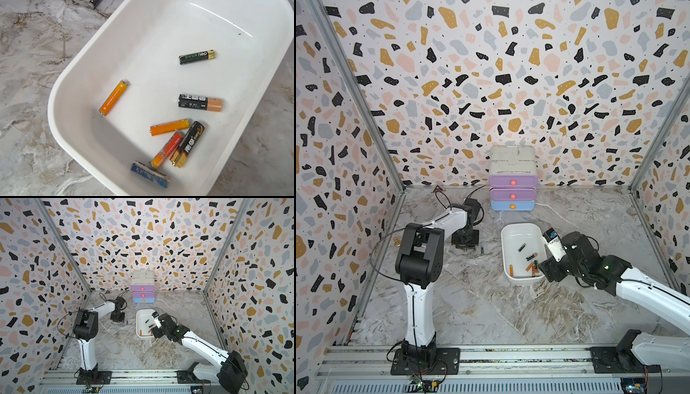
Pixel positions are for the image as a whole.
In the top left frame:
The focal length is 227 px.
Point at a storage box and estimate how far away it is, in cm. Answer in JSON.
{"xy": [194, 2], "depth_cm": 31.0}
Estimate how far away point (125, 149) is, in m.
0.25
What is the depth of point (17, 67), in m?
0.29
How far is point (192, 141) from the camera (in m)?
0.24
